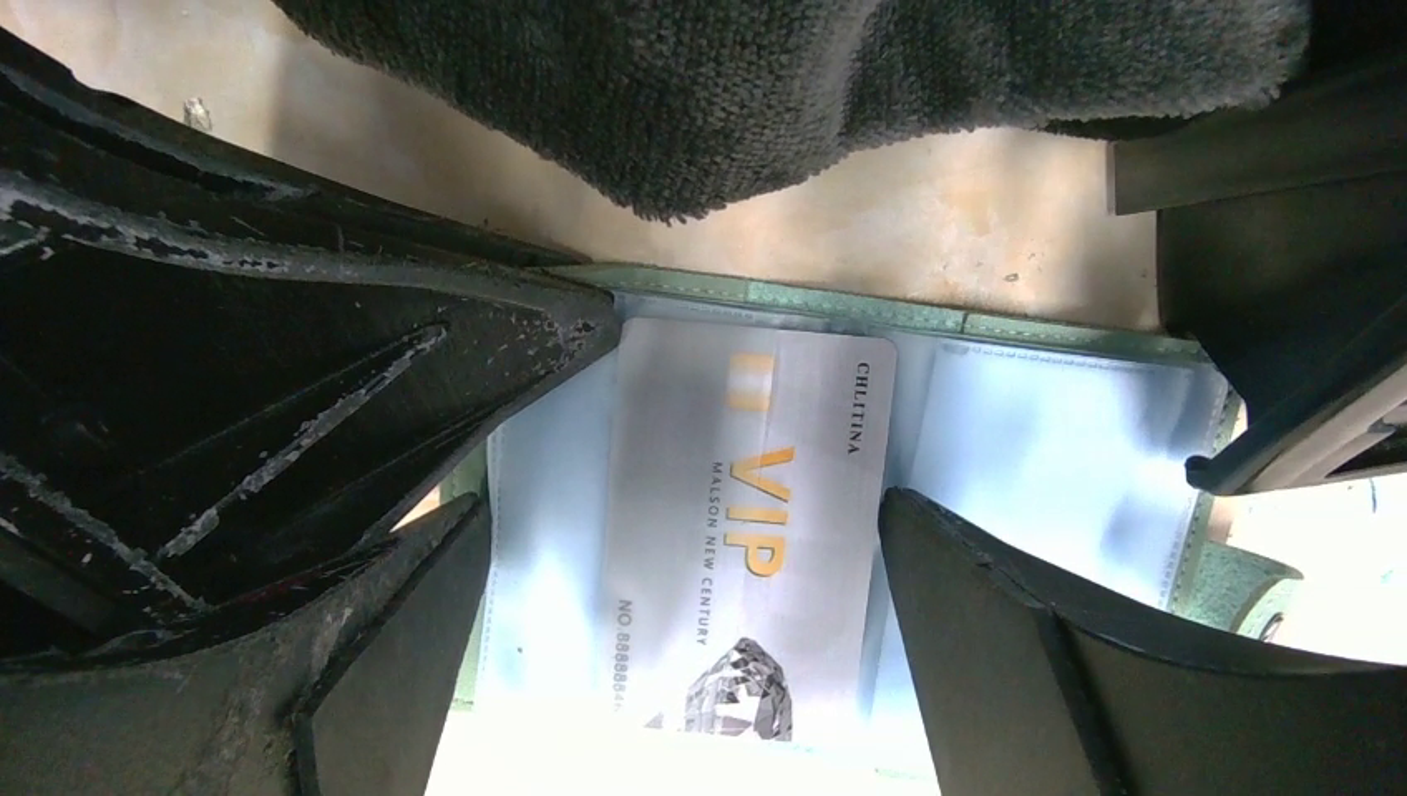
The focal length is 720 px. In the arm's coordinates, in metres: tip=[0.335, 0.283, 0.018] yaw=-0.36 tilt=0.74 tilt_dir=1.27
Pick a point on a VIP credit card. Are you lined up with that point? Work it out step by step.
VIP credit card: at (749, 423)
Going straight down, the gripper lands at: (686, 493)
Gap right in the image: about 0.013 m
Gap up in the image: about 0.016 m
Image right, in the arm's axes = (cos(yaw), sin(yaw)) = (cos(-0.36), sin(-0.36)) = (0.936, -0.352)
Image up, in the arm's axes = (-sin(yaw), cos(yaw)) = (0.352, 0.936)
Move = gap right * image right + gap up * image up = 0.013 * (0.936, -0.352) + 0.016 * (0.352, 0.936) = (0.018, 0.010) m
Goal = tip + move = (0.335, 0.283) + (0.018, 0.010) = (0.353, 0.293) m
Length of the move = sqrt(0.018^2 + 0.010^2) = 0.021 m
Lined up (within 0.02 m)? 0.021 >= 0.02, so no
